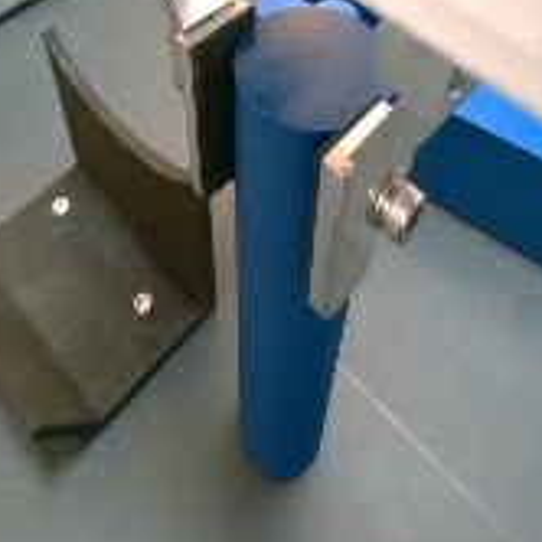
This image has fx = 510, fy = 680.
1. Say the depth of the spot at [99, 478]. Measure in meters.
0.229 meters
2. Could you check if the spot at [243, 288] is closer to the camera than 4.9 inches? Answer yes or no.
No
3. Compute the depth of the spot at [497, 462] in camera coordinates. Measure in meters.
0.240 meters
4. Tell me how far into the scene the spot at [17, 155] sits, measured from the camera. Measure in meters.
0.330 meters
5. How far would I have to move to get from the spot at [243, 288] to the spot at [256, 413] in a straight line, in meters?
0.054 meters
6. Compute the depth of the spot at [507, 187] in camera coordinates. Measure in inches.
11.3 inches
